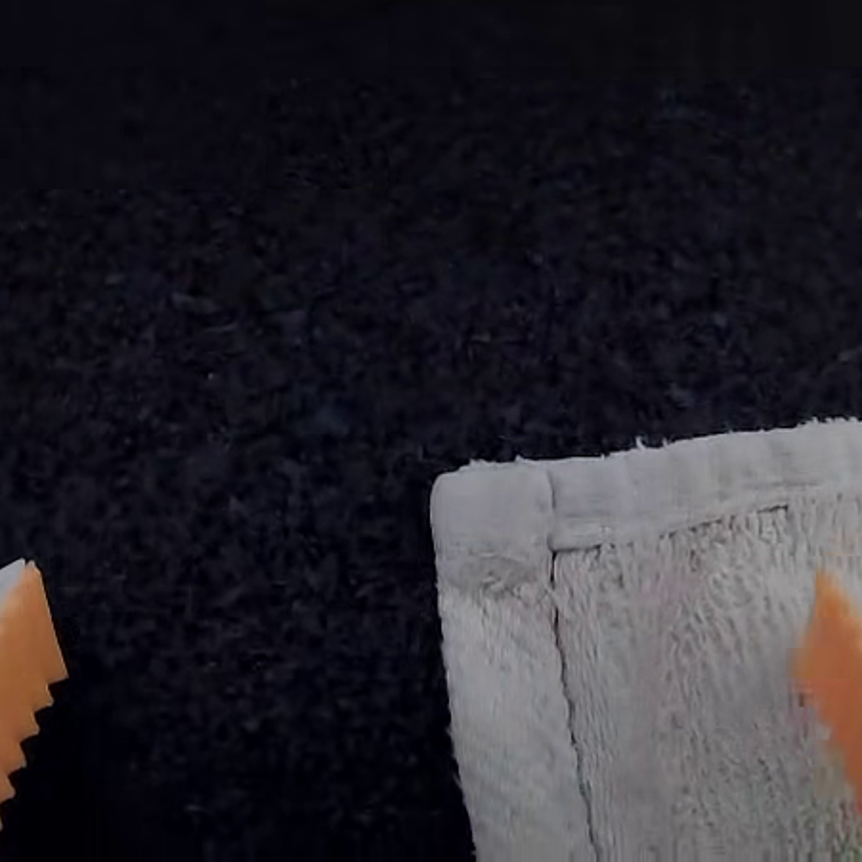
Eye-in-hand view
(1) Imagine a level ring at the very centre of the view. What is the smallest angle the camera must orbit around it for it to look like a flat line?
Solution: Roughly 66 deg
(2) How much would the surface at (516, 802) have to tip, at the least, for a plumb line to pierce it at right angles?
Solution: Roughly 2 deg
